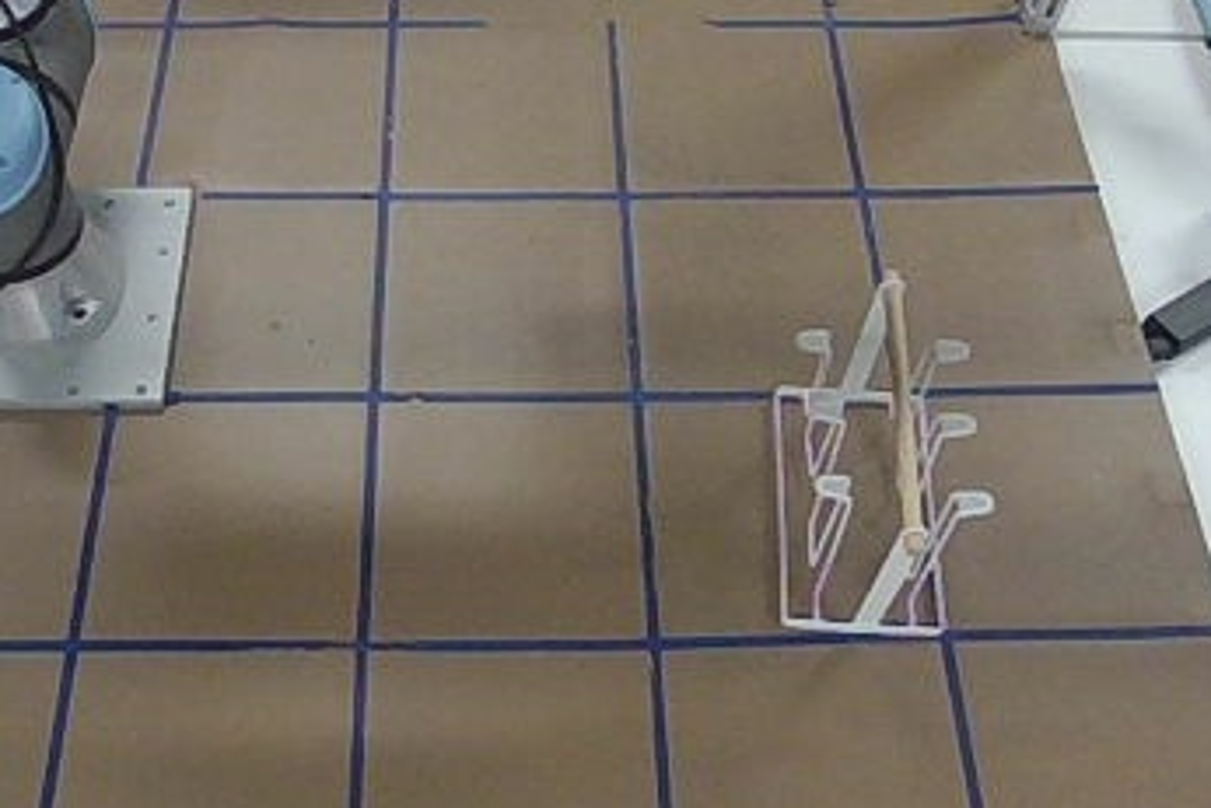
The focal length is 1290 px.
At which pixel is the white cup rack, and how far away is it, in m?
(859, 498), 1.118 m
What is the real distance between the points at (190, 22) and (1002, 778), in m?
1.11
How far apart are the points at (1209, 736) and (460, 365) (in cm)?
69.1
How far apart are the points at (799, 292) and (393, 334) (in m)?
0.39
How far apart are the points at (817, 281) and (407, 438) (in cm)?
42.4
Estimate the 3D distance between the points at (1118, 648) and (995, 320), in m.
0.33
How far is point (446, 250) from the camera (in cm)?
126.4
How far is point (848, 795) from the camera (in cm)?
99.9
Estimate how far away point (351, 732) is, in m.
1.03
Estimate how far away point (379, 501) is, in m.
1.13
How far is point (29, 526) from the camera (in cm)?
111.9
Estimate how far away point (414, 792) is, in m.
1.00
